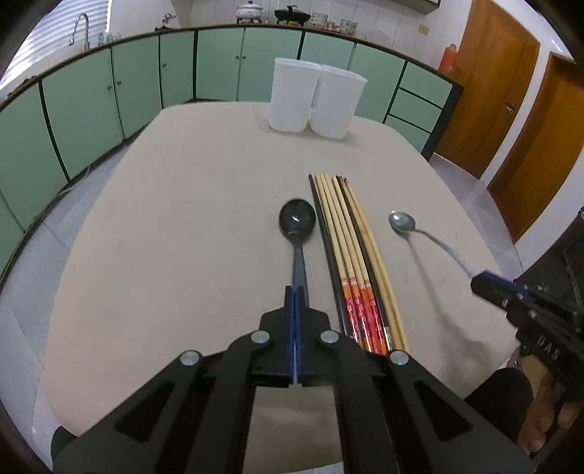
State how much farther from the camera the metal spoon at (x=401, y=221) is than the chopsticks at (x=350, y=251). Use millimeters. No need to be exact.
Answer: about 35 mm
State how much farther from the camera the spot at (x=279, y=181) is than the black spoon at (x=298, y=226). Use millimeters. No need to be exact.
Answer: about 59 mm
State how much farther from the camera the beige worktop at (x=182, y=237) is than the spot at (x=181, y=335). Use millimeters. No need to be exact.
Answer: about 52 mm
